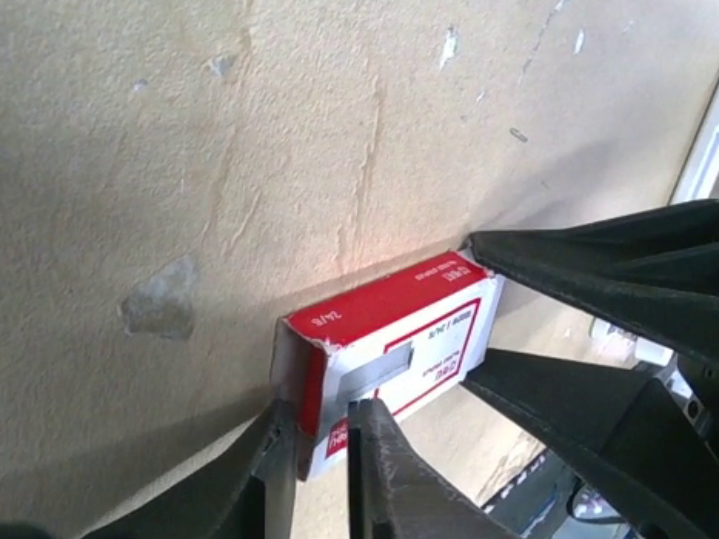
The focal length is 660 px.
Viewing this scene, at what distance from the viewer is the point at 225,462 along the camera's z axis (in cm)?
10.0

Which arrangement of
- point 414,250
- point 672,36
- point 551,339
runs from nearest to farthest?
point 414,250
point 672,36
point 551,339

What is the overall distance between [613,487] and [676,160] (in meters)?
0.229

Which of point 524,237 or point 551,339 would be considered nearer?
point 524,237

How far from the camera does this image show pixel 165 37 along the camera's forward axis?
9.7cm

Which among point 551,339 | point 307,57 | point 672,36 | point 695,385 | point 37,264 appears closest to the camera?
point 37,264

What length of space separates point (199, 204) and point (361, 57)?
0.144 feet

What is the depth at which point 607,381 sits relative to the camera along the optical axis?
0.682 ft

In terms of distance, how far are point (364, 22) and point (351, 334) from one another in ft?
0.211

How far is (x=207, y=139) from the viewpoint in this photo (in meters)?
0.110

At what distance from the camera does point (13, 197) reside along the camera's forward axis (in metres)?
0.089

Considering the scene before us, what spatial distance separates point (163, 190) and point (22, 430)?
0.045 m

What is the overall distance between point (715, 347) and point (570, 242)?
0.054 m

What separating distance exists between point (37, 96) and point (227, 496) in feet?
0.189

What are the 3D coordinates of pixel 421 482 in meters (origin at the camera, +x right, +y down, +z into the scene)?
(0.009, 0.031, 0.093)

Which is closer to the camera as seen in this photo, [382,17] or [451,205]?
[382,17]

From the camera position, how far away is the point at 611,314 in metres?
0.168

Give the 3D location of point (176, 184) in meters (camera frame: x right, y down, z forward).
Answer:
(-0.030, -0.014, 0.109)

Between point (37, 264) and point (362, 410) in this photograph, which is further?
point (362, 410)

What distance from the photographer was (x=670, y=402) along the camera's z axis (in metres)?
0.203

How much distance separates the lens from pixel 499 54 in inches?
6.69

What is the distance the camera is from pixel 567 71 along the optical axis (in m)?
0.204

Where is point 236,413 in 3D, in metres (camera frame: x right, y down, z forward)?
(-0.027, 0.032, 0.146)
